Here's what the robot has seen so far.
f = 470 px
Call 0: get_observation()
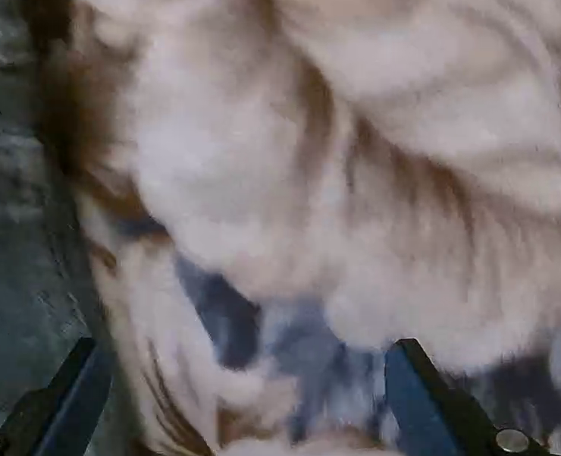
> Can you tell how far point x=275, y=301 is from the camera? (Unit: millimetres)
around 119 millimetres
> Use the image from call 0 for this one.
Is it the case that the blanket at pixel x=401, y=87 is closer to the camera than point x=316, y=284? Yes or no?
yes
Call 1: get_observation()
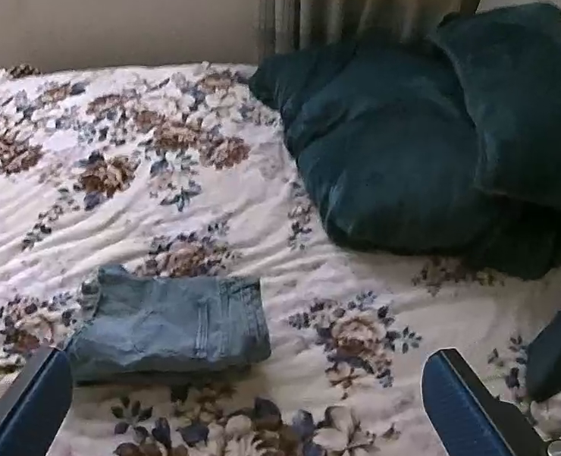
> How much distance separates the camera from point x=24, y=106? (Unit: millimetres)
around 1332 millimetres
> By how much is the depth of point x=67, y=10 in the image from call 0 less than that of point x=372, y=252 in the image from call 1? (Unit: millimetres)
849 millimetres
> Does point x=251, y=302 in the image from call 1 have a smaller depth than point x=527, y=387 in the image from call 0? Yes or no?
no
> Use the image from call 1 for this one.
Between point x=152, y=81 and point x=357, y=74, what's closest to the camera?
point x=357, y=74
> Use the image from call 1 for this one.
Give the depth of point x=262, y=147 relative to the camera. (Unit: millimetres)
around 1207 millimetres
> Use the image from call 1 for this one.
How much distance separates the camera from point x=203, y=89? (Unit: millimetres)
around 1404 millimetres
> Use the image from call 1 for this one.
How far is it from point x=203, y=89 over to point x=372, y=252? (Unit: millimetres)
around 785 millimetres
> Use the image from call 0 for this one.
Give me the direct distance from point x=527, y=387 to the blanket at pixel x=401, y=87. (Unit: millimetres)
around 81 millimetres
